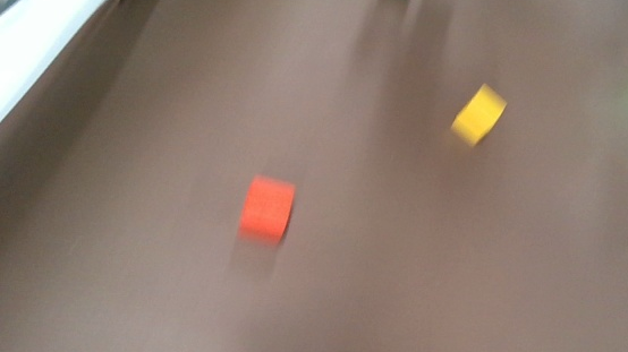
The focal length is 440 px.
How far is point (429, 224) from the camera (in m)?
0.618
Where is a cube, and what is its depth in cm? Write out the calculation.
Pixel: (482, 112)
Endpoints: (467, 105), (492, 127)
Span in pixels = sqrt((492 - 467)^2 + (127 - 105)^2) = 33 px
Physical span: about 5.0 cm
Distance = focal length * physical span / span in pixels = 440 * 5.0 / 33 = 66.7 cm
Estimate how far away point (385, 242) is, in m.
0.585
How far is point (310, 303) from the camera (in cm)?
52.1
